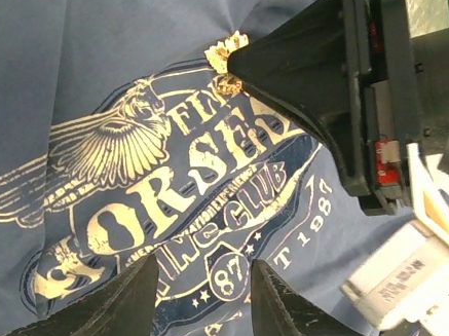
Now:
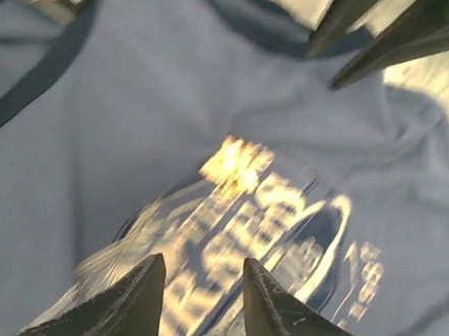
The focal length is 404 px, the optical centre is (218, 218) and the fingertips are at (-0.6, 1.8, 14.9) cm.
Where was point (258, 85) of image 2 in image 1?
out of view
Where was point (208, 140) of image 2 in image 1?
[221, 20]
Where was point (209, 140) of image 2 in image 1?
[222, 20]
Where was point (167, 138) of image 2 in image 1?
[176, 2]
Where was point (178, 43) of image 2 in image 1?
out of view
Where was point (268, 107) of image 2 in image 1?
[288, 6]
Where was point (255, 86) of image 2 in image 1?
out of view
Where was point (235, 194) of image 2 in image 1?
[231, 91]
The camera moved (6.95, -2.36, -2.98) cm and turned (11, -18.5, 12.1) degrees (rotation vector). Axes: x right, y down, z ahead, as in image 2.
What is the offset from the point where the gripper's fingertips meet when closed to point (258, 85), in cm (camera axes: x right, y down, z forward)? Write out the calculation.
Match in image 1: out of view, so can't triangulate
Estimated depth: about 29.6 cm
Right of the camera = (x - centre x) * depth / focal length = (258 - 218) * 29.6 / 404 = 2.9 cm
Down from the camera = (y - centre y) * depth / focal length = (85 - 218) * 29.6 / 404 = -9.7 cm
Offset = (right, down, depth) - fingertips = (2.9, -9.7, 29.6) - (-0.6, 1.8, 14.9) = (3.5, -11.5, 14.7) cm
Between the fingers? no
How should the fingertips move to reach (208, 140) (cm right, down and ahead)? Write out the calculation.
Match in image 1: (221, 20)
Lens distortion: small
Without the rotation = (221, 20) rotated by (-11, 18.5, -12.1) degrees = (317, 93)
Parallax in x = 317 - 208 = 109 px
Pixels from centre = 317 - 218 = 99 px
Depth = (focal length * move right - pixels from centre * move ahead) / parallax = (404 * 6.95 - 99 * (-2.98)) / 109 = (2807.8 - (-295.02)) / 109 = 3102.82 / 109 = 28.5 cm
Right of the camera = (x - centre x) * depth / focal length = (208 - 218) * 28.5 / 404 = -0.7 cm
Down from the camera = (y - centre y) * depth / focal length = (140 - 218) * 28.5 / 404 = -5.5 cm
Offset = (right, down, depth) - fingertips = (-0.7, -5.5, 28.5) - (-0.6, 1.8, 14.9) = (-0.1, -7.3, 13.6) cm
Between the fingers? no
